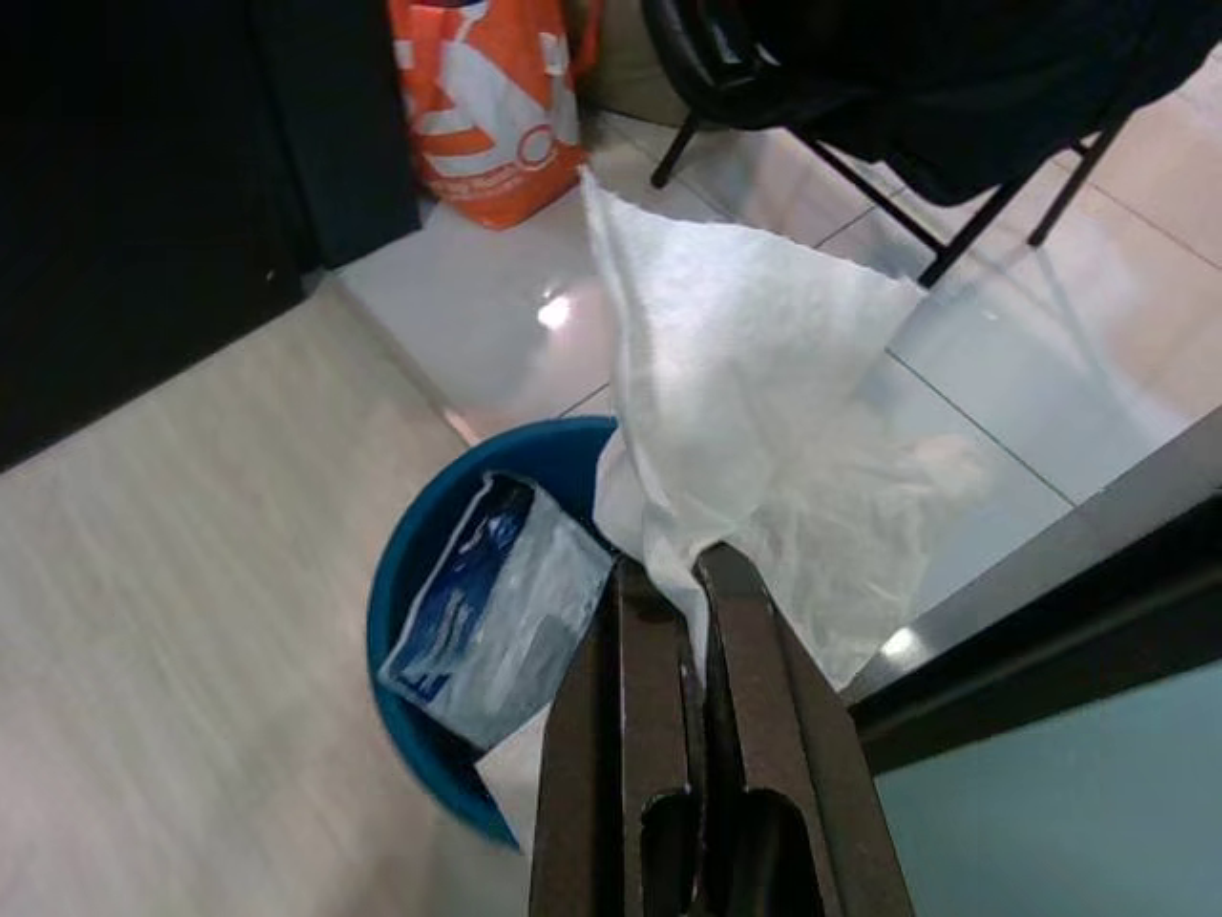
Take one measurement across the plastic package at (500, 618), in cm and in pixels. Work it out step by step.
Actual span ~ 17.7 cm
Endpoints: (439, 722), (563, 513)
Span in the image = sqrt((563 - 439)**2 + (722 - 513)**2) = 243 px
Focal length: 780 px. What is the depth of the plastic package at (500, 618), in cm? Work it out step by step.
Distance = focal length * actual span / span in the image = 780 * 17.7 / 243 = 56.8 cm
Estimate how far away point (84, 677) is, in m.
0.75
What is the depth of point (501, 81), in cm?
88.6
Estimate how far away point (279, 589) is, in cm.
80.3
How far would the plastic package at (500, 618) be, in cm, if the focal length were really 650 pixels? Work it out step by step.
Distance = focal length * actual span / span in the image = 650 * 17.7 / 243 = 47.3 cm
